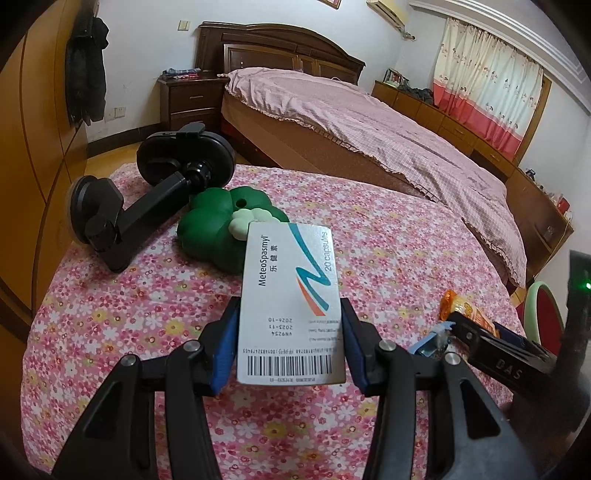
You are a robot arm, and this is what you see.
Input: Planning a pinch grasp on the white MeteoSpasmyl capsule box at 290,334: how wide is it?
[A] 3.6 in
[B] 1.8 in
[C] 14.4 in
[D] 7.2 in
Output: B
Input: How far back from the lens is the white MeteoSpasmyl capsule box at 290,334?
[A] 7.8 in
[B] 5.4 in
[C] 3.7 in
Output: C
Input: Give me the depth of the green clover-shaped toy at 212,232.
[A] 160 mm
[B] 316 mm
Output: A
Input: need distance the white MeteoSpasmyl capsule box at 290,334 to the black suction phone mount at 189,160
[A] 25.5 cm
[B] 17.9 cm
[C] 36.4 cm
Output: B
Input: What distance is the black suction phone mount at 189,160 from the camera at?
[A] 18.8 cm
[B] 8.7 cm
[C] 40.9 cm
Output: A
